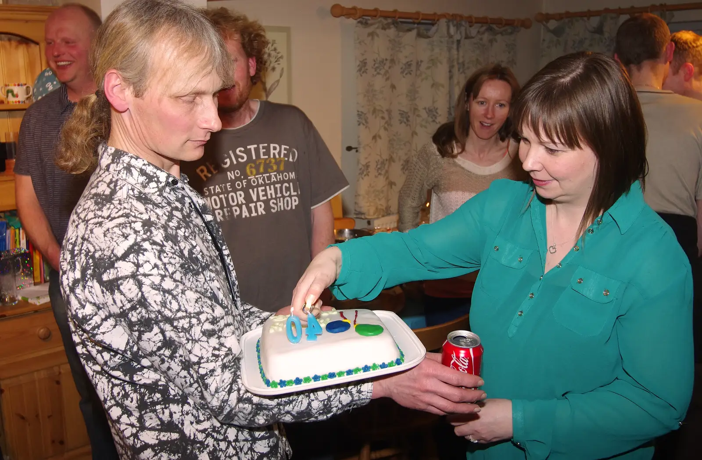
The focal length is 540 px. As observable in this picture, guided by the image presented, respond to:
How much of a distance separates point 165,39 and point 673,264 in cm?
115

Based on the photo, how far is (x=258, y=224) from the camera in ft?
6.84

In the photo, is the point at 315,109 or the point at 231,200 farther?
the point at 315,109

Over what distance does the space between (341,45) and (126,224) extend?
386 cm

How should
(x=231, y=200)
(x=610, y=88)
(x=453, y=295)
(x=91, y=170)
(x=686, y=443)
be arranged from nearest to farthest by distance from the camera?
(x=610, y=88)
(x=91, y=170)
(x=231, y=200)
(x=453, y=295)
(x=686, y=443)

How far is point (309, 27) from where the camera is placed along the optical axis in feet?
14.2

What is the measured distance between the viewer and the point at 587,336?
118 centimetres

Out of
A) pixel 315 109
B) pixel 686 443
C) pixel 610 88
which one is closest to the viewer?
pixel 610 88

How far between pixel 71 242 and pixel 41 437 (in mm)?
2294

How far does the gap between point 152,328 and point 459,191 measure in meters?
1.93

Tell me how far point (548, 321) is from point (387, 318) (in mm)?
388

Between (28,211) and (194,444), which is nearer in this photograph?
(194,444)

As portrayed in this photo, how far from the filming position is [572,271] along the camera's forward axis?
1.23m

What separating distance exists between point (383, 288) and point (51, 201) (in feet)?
5.81

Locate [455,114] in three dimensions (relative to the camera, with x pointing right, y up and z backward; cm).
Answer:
(56, 62, -288)

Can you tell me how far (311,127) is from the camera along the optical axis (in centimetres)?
230

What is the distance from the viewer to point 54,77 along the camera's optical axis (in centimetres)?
285

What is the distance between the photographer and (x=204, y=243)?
3.98ft

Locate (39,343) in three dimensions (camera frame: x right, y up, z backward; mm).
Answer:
(-1591, -577, -2736)

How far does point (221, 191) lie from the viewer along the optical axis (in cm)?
202

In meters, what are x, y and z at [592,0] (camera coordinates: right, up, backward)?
(2.64, 2.51, -5.86)

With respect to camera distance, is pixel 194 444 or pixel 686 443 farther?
pixel 686 443

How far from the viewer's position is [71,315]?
107 cm
